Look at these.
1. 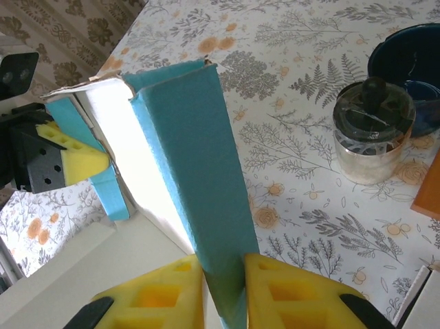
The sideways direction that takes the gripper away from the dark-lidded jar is left.
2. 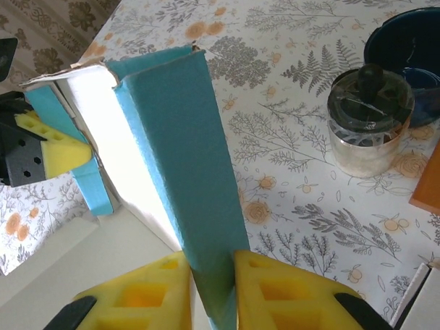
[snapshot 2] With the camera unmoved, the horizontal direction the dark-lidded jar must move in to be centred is left.
